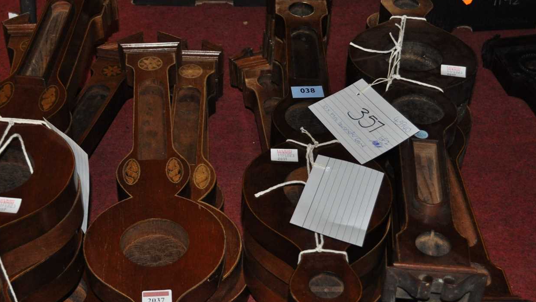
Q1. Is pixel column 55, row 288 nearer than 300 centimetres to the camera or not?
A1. Yes

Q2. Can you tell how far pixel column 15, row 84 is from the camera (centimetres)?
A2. 205.7 centimetres

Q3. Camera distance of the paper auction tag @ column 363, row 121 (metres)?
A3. 2.043 metres

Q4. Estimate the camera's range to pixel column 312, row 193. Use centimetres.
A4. 192.9 centimetres

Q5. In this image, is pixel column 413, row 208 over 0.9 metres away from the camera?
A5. Yes

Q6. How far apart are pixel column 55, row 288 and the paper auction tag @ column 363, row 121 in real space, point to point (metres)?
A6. 0.586 metres

